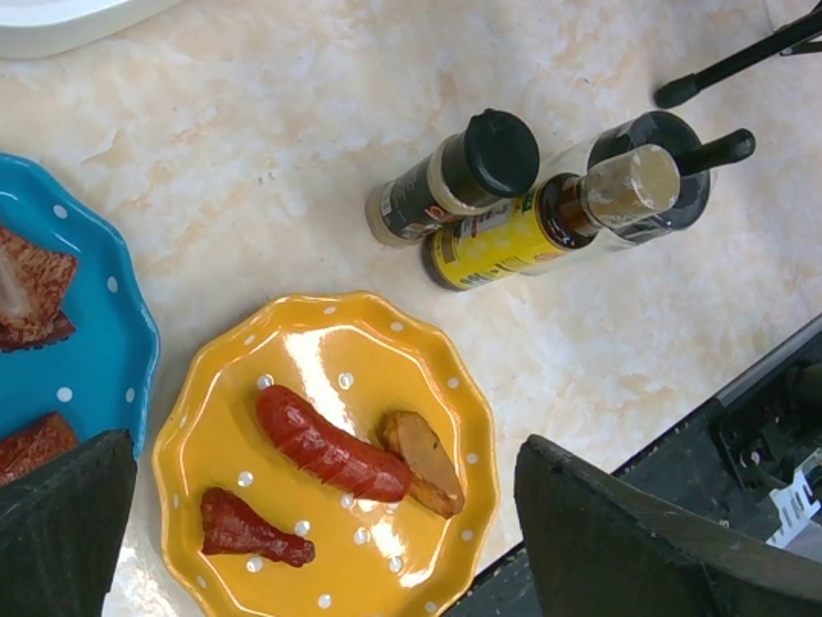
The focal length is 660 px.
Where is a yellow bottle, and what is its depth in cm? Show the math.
Position in the image: (543, 225)
Endpoints: (538, 188), (566, 253)
Size in the image = √((566 − 538)² + (253 − 188)²) = 71 px
True size ≈ 3.3 cm
Depth = focal length × true size / size in the image = 660 × 3.3 / 71 = 30.7 cm
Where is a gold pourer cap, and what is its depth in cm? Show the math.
Position in the image: (633, 182)
Endpoints: (619, 155), (641, 217)
Size in the image = √((641 − 619)² + (217 − 155)²) = 66 px
True size ≈ 2.7 cm
Depth = focal length × true size / size in the image = 660 × 2.7 / 66 = 27.0 cm
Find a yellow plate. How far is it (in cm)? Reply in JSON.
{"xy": [336, 611], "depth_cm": 35.4}
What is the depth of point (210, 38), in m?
0.360
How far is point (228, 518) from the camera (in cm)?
31.7
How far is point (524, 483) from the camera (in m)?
0.141
